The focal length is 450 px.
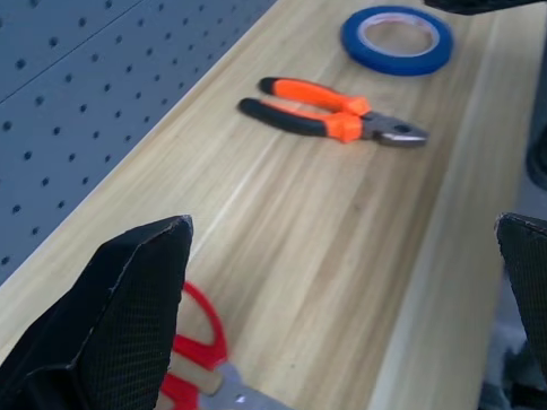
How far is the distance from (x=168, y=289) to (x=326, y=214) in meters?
0.241

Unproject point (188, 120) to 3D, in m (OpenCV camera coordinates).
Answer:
(-0.073, -0.073, 0.389)

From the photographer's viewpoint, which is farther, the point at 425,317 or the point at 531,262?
the point at 425,317

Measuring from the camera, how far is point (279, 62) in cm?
43.7

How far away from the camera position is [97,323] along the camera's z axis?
0.064 meters

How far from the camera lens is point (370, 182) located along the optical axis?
1.112ft

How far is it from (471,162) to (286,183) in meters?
0.151

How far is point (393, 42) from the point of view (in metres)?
0.451

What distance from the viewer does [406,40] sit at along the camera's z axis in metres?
0.453

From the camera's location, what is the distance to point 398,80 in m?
0.418

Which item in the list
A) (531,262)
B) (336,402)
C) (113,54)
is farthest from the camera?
(113,54)

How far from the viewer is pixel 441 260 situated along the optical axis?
0.299 meters

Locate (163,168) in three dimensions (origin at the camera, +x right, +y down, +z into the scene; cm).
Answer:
(-8.6, -2.9, 35.9)

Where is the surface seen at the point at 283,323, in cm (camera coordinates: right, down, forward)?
(0.6, 7.3, 27.6)

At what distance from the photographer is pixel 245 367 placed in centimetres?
26.3

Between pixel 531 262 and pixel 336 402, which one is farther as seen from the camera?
pixel 336 402

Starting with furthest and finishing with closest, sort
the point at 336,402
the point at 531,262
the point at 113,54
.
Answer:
the point at 113,54 > the point at 336,402 > the point at 531,262

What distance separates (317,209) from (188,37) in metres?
0.194

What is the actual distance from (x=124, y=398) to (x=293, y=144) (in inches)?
12.32

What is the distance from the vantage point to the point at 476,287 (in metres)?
0.285

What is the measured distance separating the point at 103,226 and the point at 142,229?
0.856ft

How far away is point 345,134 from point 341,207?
0.225ft
